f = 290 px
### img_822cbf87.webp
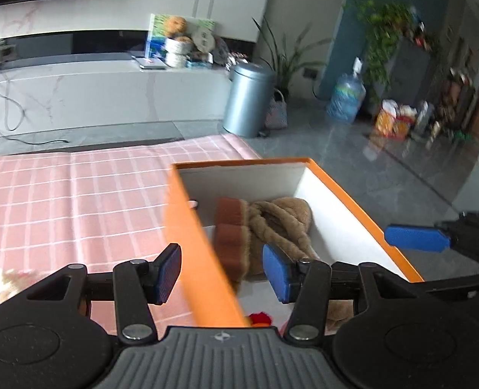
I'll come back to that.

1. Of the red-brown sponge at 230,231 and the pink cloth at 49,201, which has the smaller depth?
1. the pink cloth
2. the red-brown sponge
2
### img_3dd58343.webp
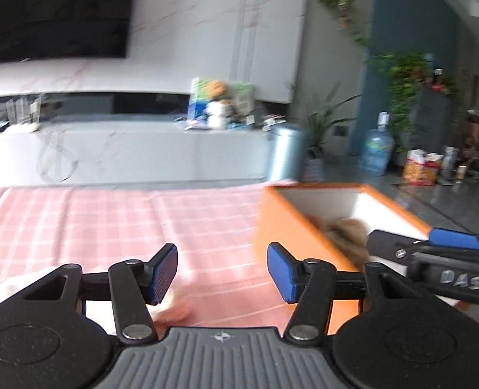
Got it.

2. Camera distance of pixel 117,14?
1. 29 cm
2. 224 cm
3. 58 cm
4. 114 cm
4
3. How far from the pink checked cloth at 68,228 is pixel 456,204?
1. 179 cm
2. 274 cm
2
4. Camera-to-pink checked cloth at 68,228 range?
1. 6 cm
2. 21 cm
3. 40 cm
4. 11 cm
3
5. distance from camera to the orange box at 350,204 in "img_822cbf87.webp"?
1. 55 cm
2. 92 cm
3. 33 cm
3
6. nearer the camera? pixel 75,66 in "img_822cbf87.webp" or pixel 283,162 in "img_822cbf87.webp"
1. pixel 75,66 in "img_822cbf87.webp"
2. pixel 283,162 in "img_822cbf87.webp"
2
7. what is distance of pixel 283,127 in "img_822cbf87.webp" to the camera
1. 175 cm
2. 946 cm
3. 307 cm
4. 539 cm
1
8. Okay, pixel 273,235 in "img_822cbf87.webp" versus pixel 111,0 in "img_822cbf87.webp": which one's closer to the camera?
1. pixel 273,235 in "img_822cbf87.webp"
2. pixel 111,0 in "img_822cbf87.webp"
1
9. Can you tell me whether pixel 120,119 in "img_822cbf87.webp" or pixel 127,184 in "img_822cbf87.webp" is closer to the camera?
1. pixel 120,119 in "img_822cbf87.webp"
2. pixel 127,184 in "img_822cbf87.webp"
2
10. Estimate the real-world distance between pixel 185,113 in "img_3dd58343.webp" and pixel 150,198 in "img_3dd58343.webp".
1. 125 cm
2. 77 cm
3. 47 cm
1
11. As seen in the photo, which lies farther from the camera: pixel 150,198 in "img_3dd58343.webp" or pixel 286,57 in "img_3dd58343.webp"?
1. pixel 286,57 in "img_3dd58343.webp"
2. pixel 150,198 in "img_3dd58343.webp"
1
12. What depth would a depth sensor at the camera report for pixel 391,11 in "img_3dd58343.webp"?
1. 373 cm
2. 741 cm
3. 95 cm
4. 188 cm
4
